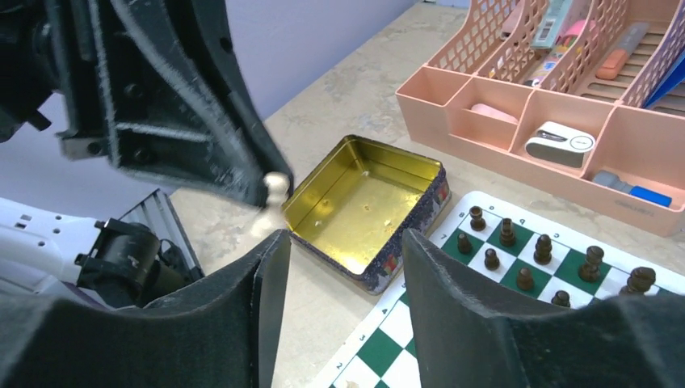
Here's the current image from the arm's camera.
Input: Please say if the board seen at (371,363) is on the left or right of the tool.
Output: Right
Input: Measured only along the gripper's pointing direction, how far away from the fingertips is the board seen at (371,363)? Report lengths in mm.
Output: 11mm
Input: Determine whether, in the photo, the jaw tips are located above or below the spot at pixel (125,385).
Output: Above
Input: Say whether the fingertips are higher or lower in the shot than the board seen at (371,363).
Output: Higher
